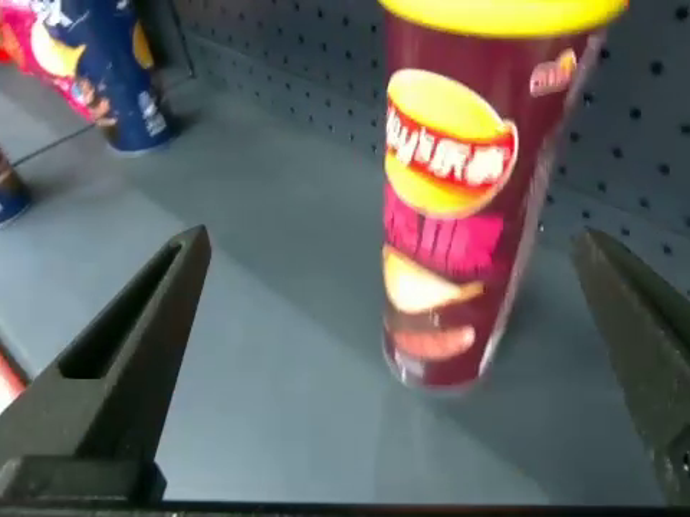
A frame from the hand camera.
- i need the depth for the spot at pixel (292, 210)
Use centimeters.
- roughly 36.7cm
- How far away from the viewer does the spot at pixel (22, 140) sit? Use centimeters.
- roughly 45.5cm
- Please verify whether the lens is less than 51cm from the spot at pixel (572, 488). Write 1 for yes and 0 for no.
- 1
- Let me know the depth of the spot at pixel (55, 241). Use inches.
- roughly 14.0in
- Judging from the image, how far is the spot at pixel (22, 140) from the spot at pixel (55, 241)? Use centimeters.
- roughly 16.9cm
